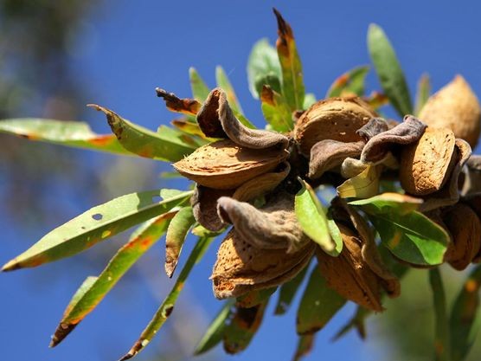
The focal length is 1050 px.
### the depth at the green leaf at (109, 275) (meters)? Answer in JSON.
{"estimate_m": 0.334}

### How far from the camera would you say the almond husk at (227, 164) is (meters)? Answer in JSON.
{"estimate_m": 0.308}

### The almond husk at (227, 164) to the cluster of almonds at (341, 159), how far (meters)? Answer in JSON.
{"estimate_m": 0.035}

